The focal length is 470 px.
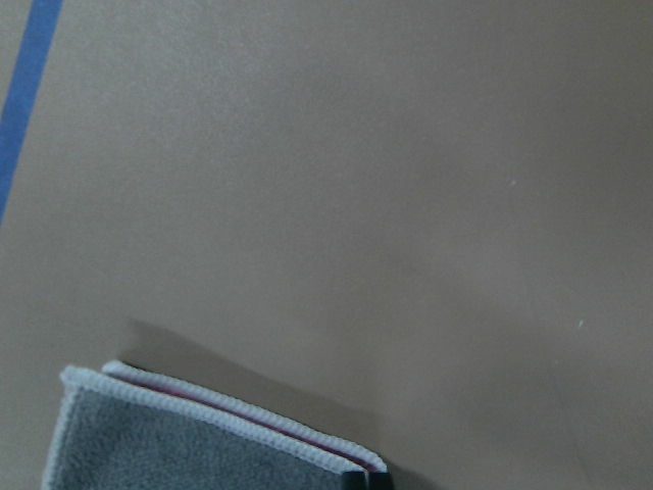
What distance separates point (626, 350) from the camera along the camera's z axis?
15.3cm

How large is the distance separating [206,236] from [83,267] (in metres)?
0.047

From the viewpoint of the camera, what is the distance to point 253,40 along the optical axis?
152 mm

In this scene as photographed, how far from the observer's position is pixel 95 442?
169mm

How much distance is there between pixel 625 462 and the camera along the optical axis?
0.157 metres

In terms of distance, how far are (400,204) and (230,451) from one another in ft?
0.345

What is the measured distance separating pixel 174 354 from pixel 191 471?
4.3 cm

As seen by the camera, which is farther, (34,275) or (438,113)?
(34,275)

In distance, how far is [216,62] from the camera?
0.154 m

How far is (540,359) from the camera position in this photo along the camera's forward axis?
0.512 feet

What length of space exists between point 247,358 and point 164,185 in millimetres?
67

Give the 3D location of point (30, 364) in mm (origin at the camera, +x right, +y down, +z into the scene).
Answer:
(-110, 45, 174)

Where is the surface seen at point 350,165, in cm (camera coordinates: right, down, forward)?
(0.8, -2.5, 15.4)

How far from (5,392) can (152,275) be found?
0.076 m

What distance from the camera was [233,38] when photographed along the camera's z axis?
15.3 cm

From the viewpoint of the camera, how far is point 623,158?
0.480 feet

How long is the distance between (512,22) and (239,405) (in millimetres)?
155

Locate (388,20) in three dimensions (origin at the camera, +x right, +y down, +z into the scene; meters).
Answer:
(0.019, -0.070, 0.148)

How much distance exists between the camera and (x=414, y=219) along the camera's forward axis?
0.155 meters
